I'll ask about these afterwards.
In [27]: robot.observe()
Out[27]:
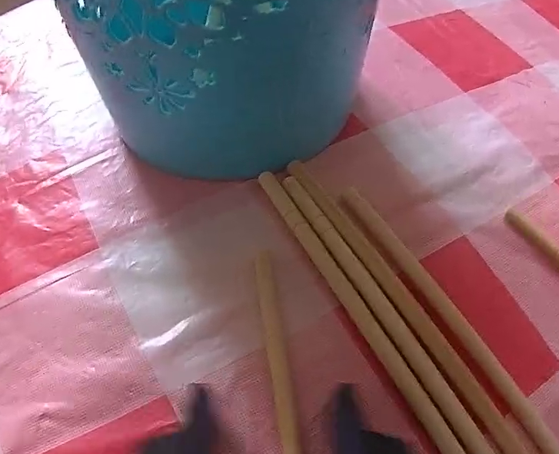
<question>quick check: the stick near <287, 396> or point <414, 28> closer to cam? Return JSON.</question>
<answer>{"estimate": "stick near <287, 396>"}</answer>
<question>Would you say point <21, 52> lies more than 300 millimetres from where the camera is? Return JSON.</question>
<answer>{"estimate": false}</answer>
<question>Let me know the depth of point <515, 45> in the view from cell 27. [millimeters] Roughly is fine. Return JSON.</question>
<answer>{"estimate_mm": 220}</answer>
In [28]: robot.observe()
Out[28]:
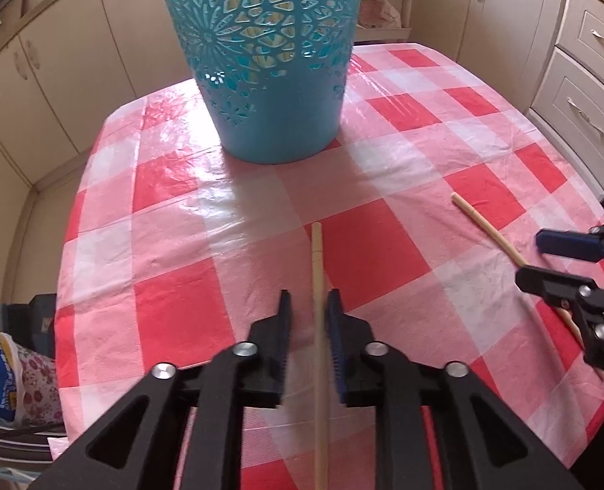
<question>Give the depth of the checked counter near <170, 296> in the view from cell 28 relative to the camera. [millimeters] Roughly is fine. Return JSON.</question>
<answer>{"estimate_mm": 134}</answer>
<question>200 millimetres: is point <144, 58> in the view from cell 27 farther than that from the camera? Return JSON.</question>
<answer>{"estimate": false}</answer>
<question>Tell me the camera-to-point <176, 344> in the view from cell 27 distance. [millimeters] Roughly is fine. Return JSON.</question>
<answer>{"estimate_mm": 134}</answer>
